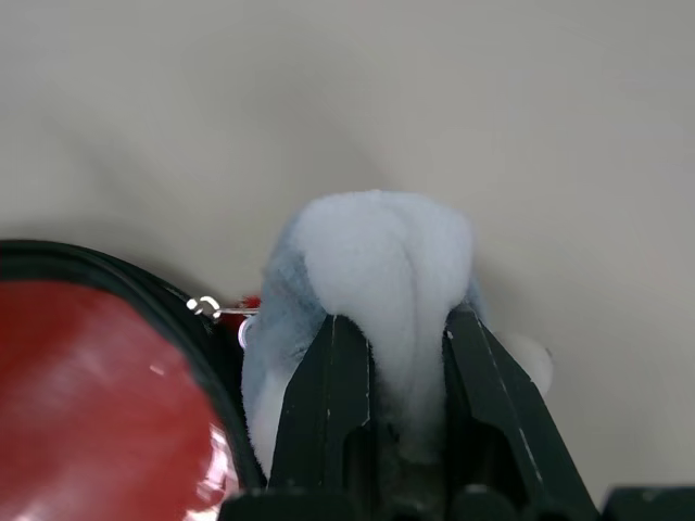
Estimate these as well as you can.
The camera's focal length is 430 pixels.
**Question:** Relative to the camera, is the point at (x=389, y=500) nearer than the point at (x=305, y=305)? (Y/N)
**Answer:** Y

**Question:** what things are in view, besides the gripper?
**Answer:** fluffy grey-blue and white plush, shiny red item with black rim, small metal clip

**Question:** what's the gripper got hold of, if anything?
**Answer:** a fluffy white and grey-blue plush thing

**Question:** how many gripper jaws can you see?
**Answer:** two

